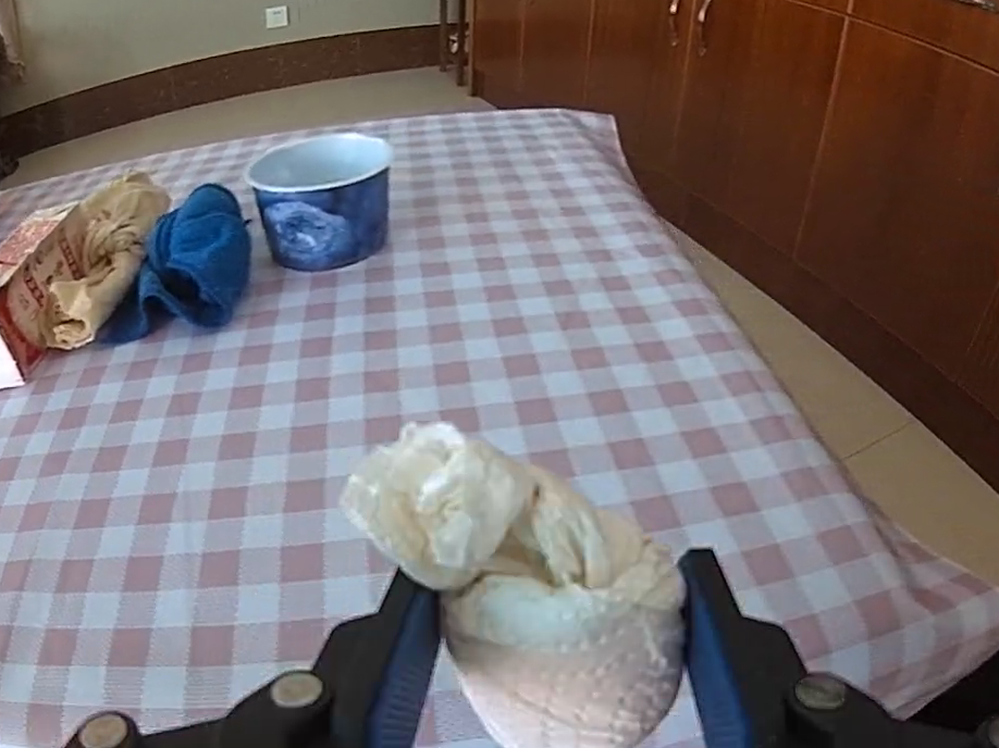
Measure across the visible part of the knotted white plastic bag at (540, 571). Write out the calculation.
True size ≈ 3.6 cm
Opposite edges: (444, 635), (625, 517)
Apparent size = √((625 − 444)² + (635 − 517)²) = 216 px
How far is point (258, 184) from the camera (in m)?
0.299
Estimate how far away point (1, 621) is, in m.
0.160
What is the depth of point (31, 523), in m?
0.194
